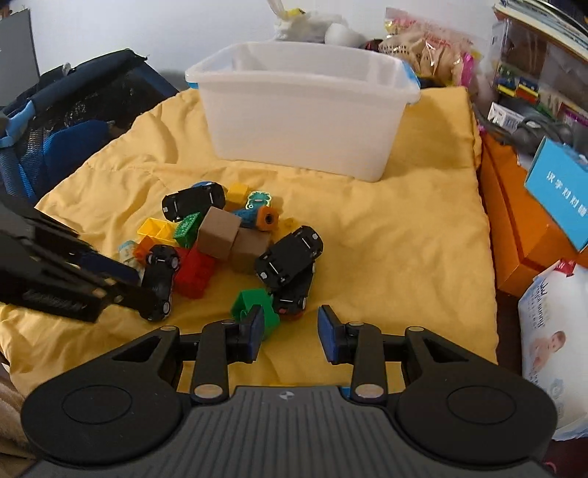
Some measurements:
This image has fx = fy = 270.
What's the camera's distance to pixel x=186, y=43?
Maybe 30.4 inches.
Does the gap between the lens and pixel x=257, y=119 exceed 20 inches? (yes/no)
no
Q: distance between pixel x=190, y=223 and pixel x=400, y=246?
Estimated: 8.2 inches.
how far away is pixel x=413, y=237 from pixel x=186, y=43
I'd say 41.6 inches.
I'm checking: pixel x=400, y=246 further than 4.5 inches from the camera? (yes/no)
yes
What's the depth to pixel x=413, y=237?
10.7 inches or so.
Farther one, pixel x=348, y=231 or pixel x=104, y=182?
Pixel x=104, y=182 is the more distant one.
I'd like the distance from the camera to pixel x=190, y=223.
Roughly 9.7 inches.
